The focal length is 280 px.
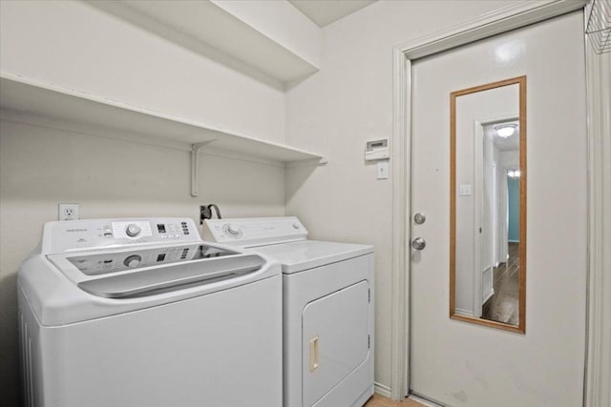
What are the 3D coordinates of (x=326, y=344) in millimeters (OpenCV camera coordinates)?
(104, 681, 1343)

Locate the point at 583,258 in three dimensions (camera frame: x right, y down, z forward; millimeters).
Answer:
(1296, 258, 1298)

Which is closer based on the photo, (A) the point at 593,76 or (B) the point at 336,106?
(A) the point at 593,76

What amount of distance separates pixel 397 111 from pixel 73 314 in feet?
5.81

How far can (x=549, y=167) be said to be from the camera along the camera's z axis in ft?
4.57

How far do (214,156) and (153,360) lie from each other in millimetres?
1350

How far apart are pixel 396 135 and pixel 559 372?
1460 mm

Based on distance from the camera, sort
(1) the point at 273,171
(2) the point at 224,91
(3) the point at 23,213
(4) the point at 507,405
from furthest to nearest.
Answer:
1. (1) the point at 273,171
2. (2) the point at 224,91
3. (4) the point at 507,405
4. (3) the point at 23,213

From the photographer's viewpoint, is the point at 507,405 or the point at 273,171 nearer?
the point at 507,405

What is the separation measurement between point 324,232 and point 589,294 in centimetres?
142

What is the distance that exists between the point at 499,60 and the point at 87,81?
2.12 metres

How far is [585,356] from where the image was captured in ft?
4.19

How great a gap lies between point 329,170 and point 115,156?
132 centimetres

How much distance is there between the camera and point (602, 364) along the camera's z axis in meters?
1.20

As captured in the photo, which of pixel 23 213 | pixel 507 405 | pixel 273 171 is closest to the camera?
pixel 23 213

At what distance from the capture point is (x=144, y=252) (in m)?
1.16

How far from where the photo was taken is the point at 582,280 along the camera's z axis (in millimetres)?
1299

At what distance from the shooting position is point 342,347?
1.45 meters

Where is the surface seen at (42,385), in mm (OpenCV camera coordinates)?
(-556, 386, 589)

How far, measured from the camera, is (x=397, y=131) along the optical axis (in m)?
1.74

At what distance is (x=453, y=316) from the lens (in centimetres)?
164

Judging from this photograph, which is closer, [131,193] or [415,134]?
[131,193]

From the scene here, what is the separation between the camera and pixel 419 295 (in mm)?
1770
